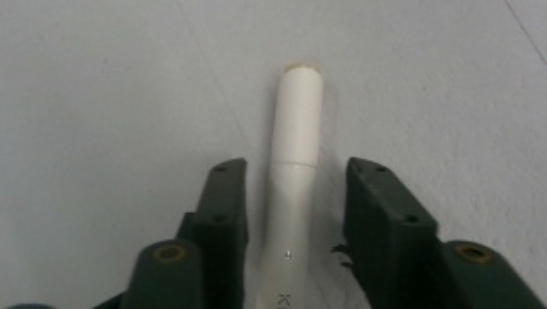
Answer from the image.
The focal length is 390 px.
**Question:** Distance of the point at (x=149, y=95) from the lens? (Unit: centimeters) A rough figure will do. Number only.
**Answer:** 12

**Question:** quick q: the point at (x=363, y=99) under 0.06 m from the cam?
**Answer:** no

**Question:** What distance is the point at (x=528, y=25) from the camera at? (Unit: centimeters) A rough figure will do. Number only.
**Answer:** 12

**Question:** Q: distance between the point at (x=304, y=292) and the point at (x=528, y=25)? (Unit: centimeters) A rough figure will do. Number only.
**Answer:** 11

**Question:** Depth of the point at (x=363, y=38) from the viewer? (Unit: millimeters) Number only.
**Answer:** 122

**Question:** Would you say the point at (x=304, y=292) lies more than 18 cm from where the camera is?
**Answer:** no

